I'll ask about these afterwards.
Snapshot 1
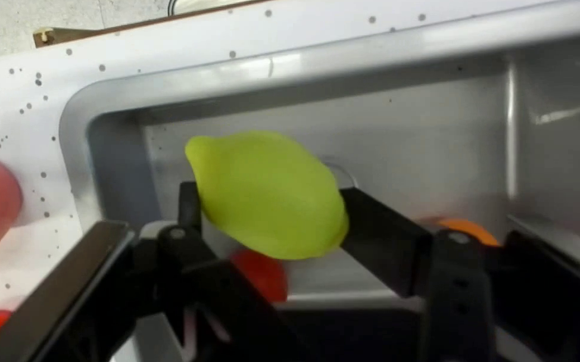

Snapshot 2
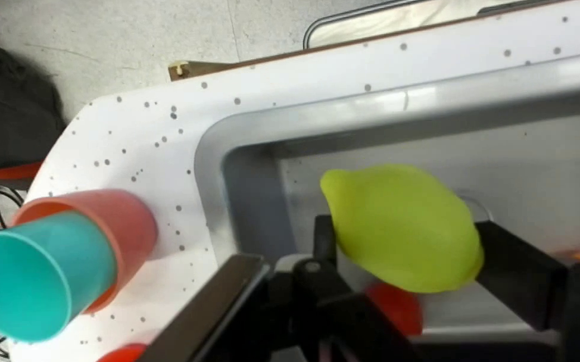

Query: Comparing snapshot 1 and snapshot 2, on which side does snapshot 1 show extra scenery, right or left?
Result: right
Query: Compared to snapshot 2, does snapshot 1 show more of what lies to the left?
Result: no
